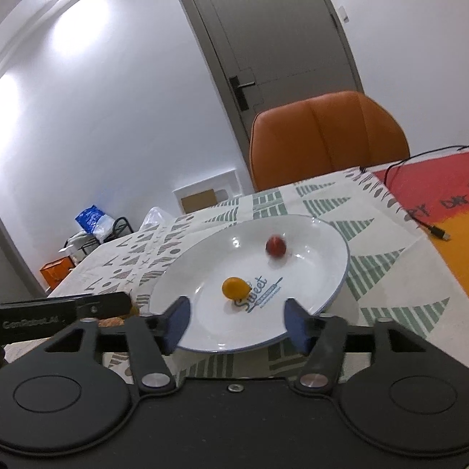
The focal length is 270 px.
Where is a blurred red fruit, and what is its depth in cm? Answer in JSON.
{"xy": [276, 246], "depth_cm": 29.8}
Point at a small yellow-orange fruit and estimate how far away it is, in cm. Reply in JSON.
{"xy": [235, 288], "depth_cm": 26.6}
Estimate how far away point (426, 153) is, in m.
0.459
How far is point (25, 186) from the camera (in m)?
1.935
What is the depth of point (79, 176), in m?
1.862
